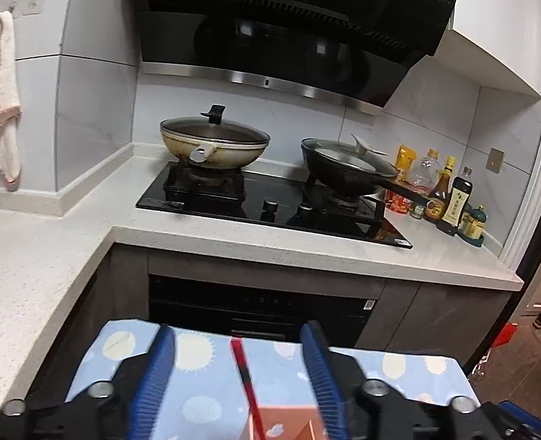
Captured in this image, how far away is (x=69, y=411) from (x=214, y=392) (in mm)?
355

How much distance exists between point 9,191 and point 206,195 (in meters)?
0.517

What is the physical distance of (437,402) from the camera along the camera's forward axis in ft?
1.346

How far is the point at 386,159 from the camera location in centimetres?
123.9

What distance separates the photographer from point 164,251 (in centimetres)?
64.6

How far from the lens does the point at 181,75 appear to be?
970 mm

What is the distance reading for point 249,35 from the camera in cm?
86.2

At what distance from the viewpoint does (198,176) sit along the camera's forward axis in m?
0.884

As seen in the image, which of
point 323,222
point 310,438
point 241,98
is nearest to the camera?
point 310,438

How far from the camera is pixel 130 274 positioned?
0.662 metres

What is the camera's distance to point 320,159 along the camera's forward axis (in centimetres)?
88.4

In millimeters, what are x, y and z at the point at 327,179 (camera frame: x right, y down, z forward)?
(169, -121, 902)

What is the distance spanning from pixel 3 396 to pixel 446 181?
4.516 ft

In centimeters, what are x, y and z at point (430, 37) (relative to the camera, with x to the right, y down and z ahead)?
(48.7, -54.5, 71.6)

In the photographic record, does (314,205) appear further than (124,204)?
Yes

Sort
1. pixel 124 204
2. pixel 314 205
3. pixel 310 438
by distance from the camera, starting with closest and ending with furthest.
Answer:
pixel 310 438 < pixel 124 204 < pixel 314 205

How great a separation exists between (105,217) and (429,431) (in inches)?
27.32

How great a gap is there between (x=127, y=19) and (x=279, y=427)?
3.412 ft

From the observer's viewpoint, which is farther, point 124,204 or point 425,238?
point 425,238

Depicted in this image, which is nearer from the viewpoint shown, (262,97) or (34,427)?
(34,427)

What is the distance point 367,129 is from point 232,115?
53.4cm

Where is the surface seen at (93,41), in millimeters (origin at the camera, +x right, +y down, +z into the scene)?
(-406, -445, 568)

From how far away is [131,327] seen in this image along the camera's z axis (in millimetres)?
414
